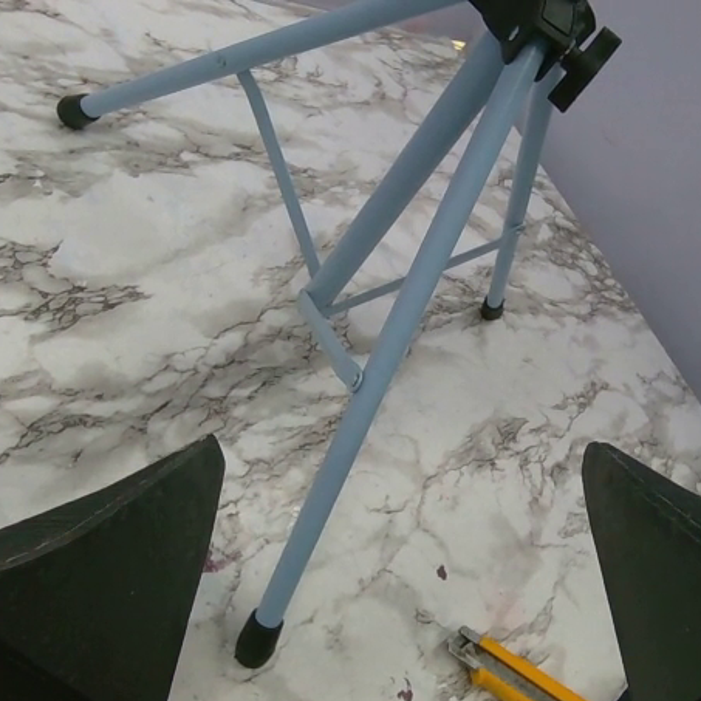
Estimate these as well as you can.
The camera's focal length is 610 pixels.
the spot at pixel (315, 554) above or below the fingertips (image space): below
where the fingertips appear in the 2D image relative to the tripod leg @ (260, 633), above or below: above
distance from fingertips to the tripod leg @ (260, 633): 0.195 m
